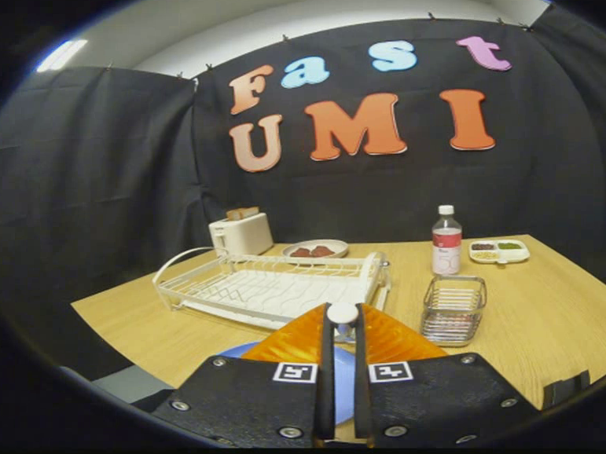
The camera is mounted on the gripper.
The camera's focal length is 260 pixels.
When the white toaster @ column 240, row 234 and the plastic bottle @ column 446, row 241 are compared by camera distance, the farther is the white toaster.
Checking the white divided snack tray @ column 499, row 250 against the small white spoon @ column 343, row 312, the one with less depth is the small white spoon.
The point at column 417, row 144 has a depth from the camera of 71.6 centimeters.
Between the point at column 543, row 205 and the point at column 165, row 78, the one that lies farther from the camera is the point at column 165, row 78.
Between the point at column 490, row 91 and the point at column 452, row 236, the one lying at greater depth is the point at column 490, row 91.
